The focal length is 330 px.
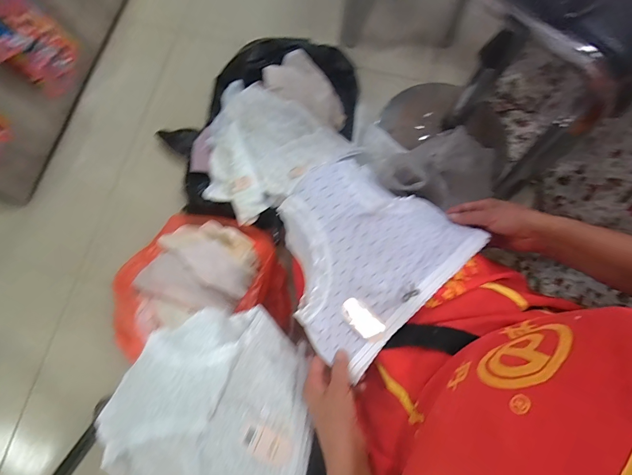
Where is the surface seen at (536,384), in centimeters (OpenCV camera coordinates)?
(16.1, 10.7, 24.1)

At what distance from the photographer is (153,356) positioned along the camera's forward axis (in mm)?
400

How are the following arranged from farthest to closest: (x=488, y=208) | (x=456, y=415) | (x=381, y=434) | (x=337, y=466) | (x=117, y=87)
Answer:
1. (x=117, y=87)
2. (x=488, y=208)
3. (x=381, y=434)
4. (x=337, y=466)
5. (x=456, y=415)

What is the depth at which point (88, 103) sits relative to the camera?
104.3 cm

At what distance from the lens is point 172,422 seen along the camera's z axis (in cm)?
36.5

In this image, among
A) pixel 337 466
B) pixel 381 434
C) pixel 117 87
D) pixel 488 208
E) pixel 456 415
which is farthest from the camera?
pixel 117 87

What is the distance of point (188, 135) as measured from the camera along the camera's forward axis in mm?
948

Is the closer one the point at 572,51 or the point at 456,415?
the point at 456,415

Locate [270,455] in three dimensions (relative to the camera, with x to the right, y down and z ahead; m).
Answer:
(-0.052, 0.250, 0.377)

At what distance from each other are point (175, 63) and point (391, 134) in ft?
2.449

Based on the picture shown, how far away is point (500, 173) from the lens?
92.1 cm

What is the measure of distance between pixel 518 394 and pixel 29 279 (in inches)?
43.87

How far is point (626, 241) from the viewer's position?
15.02 inches

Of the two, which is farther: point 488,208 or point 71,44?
point 71,44

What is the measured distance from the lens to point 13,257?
0.861 m

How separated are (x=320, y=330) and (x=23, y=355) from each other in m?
0.918

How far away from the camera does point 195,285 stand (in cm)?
74.6

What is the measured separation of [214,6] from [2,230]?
87.2 cm

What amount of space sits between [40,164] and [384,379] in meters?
1.094

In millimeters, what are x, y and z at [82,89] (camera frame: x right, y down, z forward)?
(-735, -466, 1039)

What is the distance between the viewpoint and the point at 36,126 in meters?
0.909

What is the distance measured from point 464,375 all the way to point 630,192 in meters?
0.559
